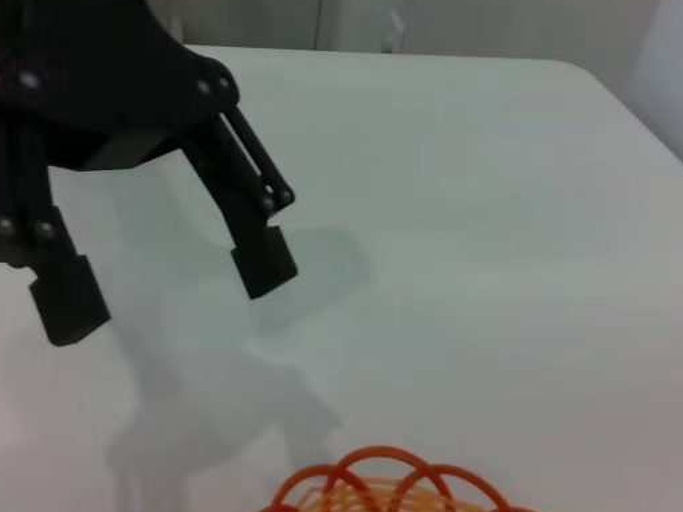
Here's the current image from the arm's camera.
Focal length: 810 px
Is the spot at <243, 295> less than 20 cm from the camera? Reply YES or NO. NO
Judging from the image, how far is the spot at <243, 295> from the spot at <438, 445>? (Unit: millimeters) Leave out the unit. 128
